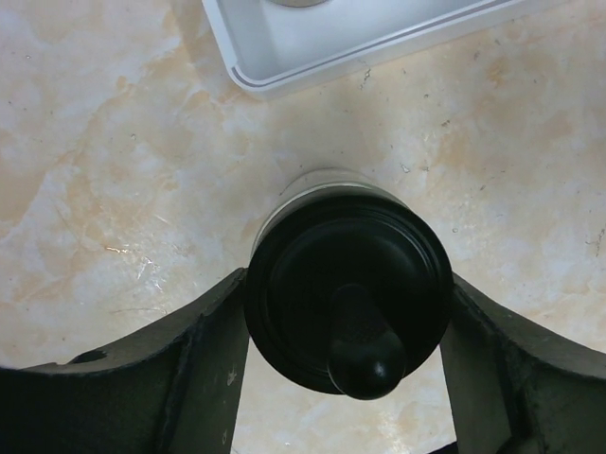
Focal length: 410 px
How distant is the surface at (389, 250) from the surface at (589, 282), in centimetres? Digits only.
=> 20.0
From the viewpoint of this shot, is the surface at (32, 38) under 9 cm away? (Y/N)
=> N.
Compare the depth of the surface at (336, 28) and the surface at (389, 250). Which is farther?
=> surface at (336, 28)
Range to the surface at (348, 123), in centimetres? Digits only.
=> 21.5
Determine the distance from the surface at (112, 307) to the surface at (348, 123). I need it in centimetres. Digits only.
=> 16.1
Work out how far the surface at (486, 211) is from the camera's viewpoint. I need it in centimetres. Digits only.
=> 22.7
